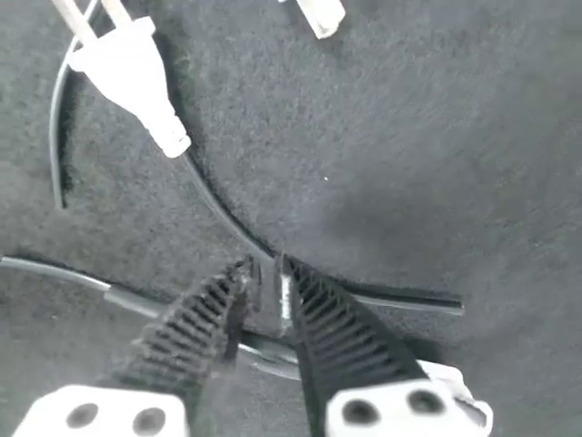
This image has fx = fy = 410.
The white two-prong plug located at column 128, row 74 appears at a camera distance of 5in.
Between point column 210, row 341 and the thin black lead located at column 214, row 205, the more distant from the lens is the thin black lead located at column 214, row 205.
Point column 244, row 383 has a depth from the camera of 7in.
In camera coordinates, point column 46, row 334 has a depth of 7in.
